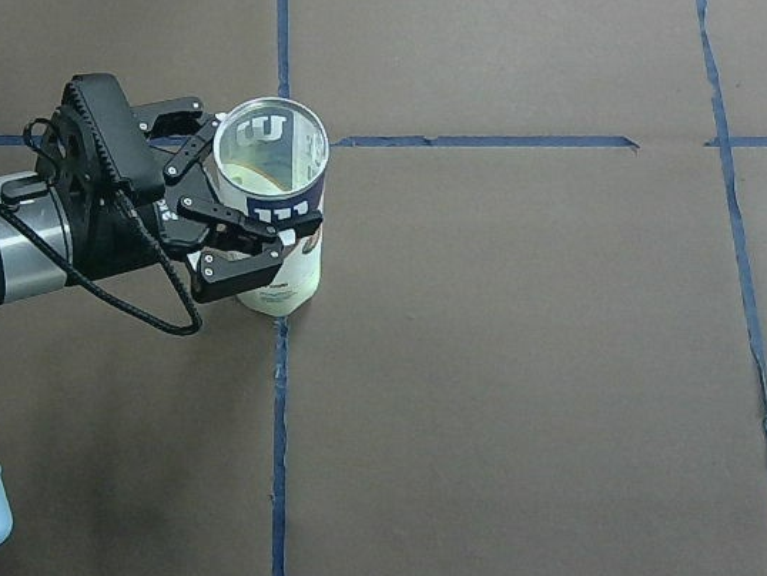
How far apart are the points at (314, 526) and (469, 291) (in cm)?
23.6
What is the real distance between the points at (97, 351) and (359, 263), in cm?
23.3
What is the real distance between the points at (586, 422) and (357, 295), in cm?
21.5
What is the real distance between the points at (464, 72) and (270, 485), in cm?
41.8
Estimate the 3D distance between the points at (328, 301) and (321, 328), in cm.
2.8
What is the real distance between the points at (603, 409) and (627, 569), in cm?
12.5
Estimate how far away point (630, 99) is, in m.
0.915
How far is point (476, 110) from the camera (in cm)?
90.7
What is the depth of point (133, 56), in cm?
92.8
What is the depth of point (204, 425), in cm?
80.7
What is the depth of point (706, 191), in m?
0.887
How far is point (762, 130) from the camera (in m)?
0.901
